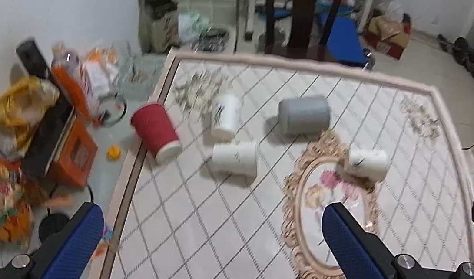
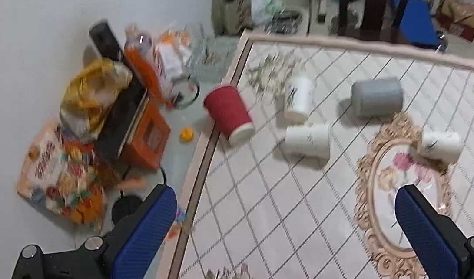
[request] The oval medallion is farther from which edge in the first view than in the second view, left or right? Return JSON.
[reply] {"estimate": "right"}
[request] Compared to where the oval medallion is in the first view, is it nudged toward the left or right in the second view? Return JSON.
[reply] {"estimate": "right"}
